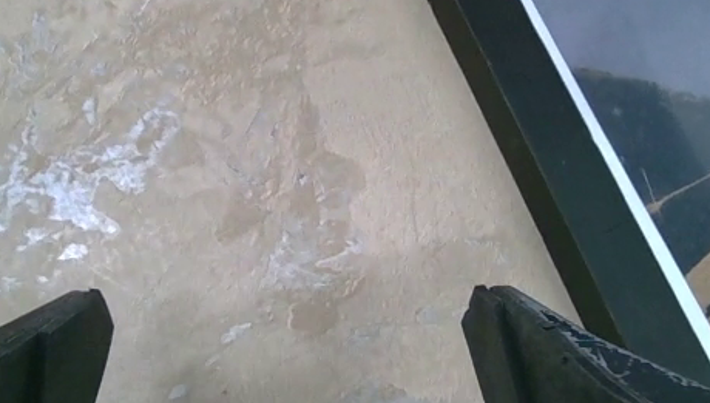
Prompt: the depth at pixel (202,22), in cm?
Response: Approximately 21.9 centimeters

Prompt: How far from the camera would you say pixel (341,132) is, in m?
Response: Approximately 0.211 meters

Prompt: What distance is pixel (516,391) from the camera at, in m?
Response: Approximately 0.129 meters

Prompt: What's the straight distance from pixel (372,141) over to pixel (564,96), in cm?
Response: Approximately 6.0 centimeters

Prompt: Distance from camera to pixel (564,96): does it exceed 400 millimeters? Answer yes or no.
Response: No

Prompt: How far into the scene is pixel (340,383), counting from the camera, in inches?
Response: Approximately 7.4 inches

